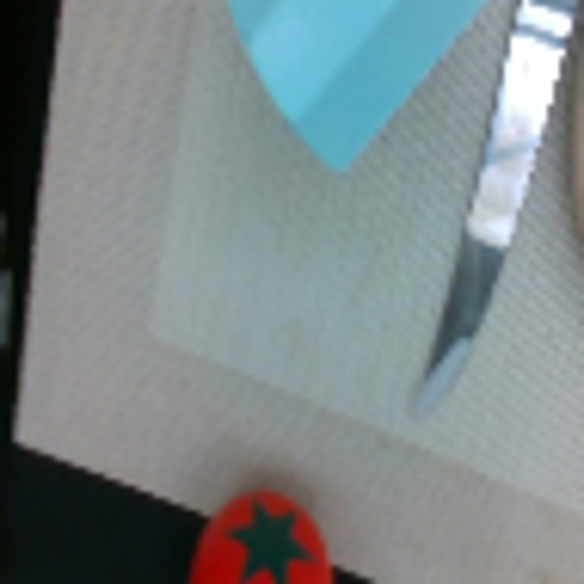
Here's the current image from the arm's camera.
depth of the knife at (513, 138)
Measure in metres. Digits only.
0.232
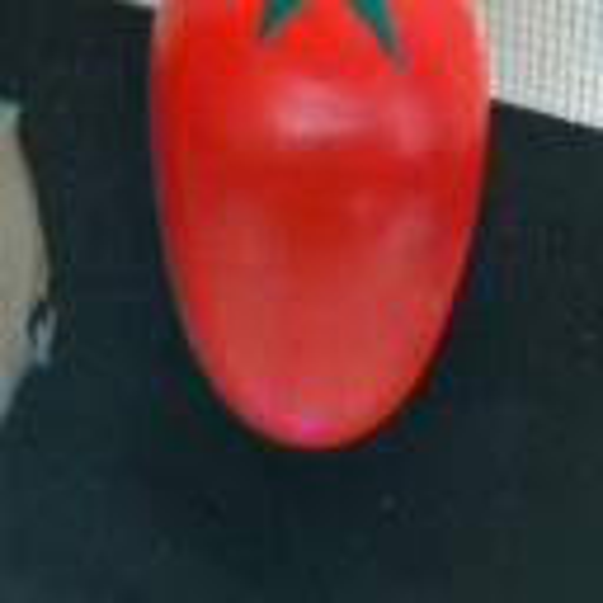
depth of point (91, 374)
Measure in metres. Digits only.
0.127
